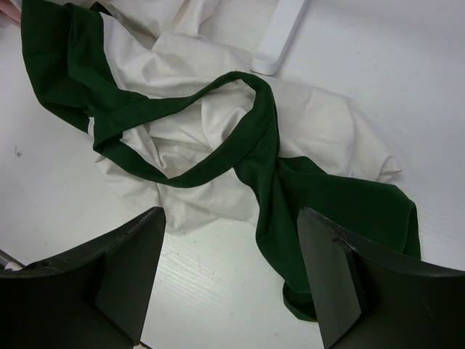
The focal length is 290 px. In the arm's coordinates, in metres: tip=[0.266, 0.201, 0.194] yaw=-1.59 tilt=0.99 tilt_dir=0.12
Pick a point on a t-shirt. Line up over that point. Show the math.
T-shirt: at (211, 139)
Going straight down, the gripper lands at: (260, 210)
Gap right in the picture: about -0.047 m
Gap up in the picture: about 0.071 m
Picture right, in the arm's axes = (cos(yaw), sin(yaw)) = (cos(-1.59), sin(-1.59)) = (-0.019, -1.000)
Picture up, in the arm's axes = (-sin(yaw), cos(yaw)) = (1.000, -0.019)
Move = gap right * picture right + gap up * picture up = -0.047 * (-0.019, -1.000) + 0.071 * (1.000, -0.019) = (0.072, 0.046) m
Target = tip + move = (0.266, 0.201) + (0.072, 0.046) = (0.338, 0.247) m
Length of the move = sqrt(0.072^2 + 0.046^2) = 0.085 m
Already lined up (within 0.02 m)? 0.085 >= 0.02, so no
